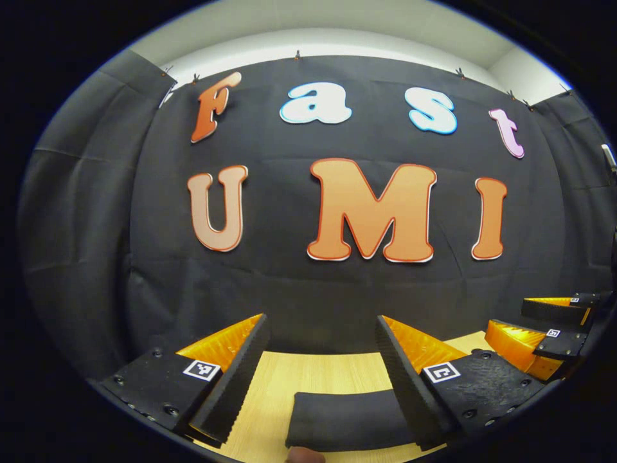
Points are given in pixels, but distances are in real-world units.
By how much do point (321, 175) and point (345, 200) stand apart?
64 millimetres

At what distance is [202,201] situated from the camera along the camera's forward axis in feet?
1.220

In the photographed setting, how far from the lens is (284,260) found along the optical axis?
0.345 m

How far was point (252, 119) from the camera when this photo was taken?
363mm

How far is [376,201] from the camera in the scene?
1.036ft

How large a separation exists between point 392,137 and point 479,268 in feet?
1.083

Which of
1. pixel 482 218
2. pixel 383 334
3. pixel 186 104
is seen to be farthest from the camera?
pixel 186 104

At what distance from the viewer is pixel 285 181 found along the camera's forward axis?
0.346 meters

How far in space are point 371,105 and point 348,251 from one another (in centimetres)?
32.7

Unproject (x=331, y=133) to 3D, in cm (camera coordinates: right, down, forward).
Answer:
(3.9, -20.3, 33.4)

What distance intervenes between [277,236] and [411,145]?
0.304 m

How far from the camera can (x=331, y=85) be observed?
329 millimetres

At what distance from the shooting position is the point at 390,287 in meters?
0.315

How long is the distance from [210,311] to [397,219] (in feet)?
1.354

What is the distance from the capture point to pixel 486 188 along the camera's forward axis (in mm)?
280

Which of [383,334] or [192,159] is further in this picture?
[192,159]

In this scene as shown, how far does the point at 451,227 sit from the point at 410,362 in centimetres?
31.4

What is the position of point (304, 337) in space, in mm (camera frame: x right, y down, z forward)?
(-10, 225, 340)

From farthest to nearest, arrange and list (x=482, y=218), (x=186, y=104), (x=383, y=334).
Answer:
(x=186, y=104) > (x=482, y=218) > (x=383, y=334)

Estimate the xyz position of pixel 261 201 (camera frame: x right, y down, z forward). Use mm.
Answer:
(-84, -60, 353)

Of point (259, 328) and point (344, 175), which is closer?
point (259, 328)

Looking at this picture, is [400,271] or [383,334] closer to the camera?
[383,334]

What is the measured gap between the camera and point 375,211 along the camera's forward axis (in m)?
0.316
